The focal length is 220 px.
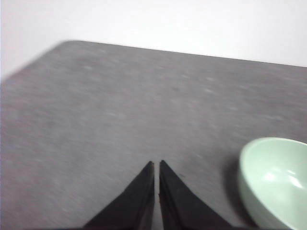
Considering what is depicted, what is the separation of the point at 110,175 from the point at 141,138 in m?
0.080

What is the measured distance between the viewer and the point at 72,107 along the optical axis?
369mm

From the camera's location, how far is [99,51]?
0.617 meters

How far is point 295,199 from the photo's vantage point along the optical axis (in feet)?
0.831

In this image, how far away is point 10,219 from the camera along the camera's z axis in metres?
0.204

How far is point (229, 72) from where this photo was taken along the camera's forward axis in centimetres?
60.6

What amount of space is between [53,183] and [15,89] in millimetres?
241

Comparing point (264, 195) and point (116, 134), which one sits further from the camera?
point (116, 134)

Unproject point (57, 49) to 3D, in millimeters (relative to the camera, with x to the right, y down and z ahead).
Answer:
(-268, -177, 588)

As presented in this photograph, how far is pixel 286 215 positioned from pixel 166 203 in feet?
0.681

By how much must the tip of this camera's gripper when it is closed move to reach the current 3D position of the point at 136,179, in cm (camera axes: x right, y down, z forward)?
(-1.0, -0.1, -2.4)

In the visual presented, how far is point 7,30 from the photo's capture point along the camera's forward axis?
65.7cm

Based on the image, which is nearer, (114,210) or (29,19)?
(114,210)

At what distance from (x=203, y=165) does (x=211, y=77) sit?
324 millimetres

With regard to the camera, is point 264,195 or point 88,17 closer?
point 264,195

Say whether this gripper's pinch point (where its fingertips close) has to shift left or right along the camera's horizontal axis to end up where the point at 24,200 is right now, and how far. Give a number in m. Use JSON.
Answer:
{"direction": "left", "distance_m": 0.136}

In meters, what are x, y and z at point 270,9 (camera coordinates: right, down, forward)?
(0.338, -0.317, 0.656)

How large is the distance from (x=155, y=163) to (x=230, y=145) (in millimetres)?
130

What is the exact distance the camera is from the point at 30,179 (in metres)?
0.244

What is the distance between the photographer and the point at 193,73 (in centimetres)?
56.6

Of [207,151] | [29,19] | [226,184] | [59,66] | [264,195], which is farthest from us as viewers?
[29,19]

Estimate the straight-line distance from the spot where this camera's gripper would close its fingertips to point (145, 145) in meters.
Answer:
0.193

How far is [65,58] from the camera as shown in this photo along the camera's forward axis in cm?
54.1

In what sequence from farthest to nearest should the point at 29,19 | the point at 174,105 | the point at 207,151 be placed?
the point at 29,19, the point at 174,105, the point at 207,151

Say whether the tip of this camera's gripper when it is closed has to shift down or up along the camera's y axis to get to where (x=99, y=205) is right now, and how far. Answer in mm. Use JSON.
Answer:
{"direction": "down", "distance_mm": 65}

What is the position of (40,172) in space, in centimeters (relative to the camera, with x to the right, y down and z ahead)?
(-13.5, 6.6, 25.4)

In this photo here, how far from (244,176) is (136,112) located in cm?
21.9
